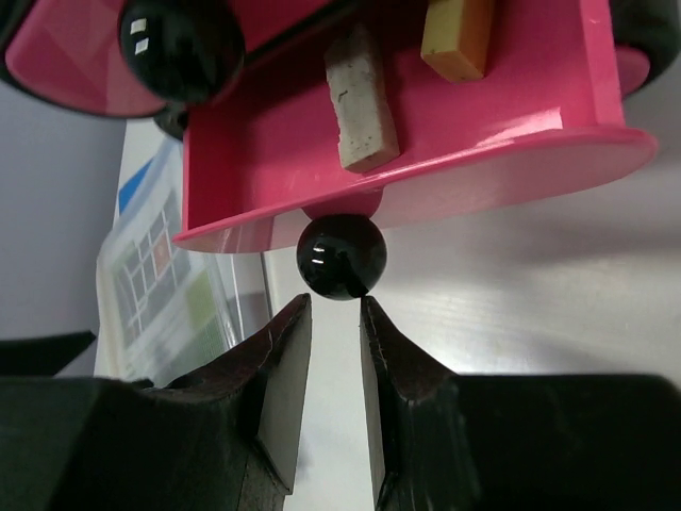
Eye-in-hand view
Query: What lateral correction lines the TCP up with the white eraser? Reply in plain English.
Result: It's 0.8 cm to the right.
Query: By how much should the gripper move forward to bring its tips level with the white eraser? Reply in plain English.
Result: Still 5.7 cm.
